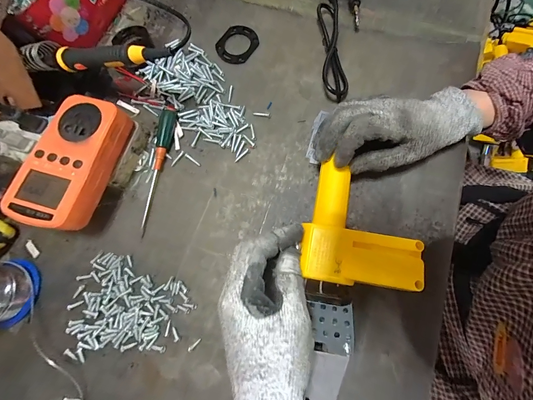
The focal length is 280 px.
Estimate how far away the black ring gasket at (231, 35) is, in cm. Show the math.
Opposite edges: (250, 27), (223, 61)
Real span parallel to the image plane ~ 6.0 cm
Span in the image = sqrt((250 - 223)**2 + (61 - 27)**2) = 43 px
Distance from the camera = focal length * real span / span in the image = 280 * 6.0 / 43 = 39.1 cm
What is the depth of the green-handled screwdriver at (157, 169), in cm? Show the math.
Opposite edges: (164, 107), (143, 236)
Real span parallel to the image plane ~ 15.0 cm
Span in the image = sqrt((164 - 143)**2 + (236 - 107)**2) = 131 px
Distance from the camera = focal length * real span / span in the image = 280 * 15.0 / 131 = 32.1 cm
